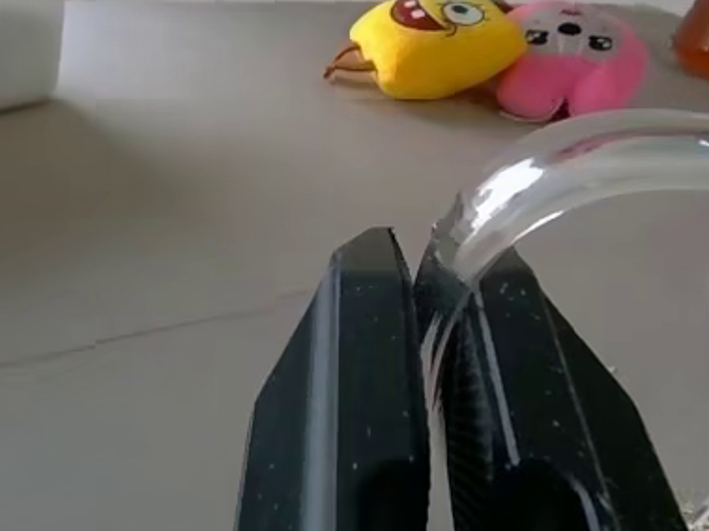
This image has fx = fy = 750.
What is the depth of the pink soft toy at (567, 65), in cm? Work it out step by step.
Actual span ≈ 7.0 cm
Edges: (522, 57), (640, 78)
Apparent span = √((640 - 522)² + (78 - 57)²) = 120 px
Depth = focal length × actual span / apparent span = 750 × 7.0 / 120 = 43.8 cm
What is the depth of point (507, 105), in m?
0.438
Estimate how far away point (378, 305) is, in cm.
7.3
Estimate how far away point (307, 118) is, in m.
0.389
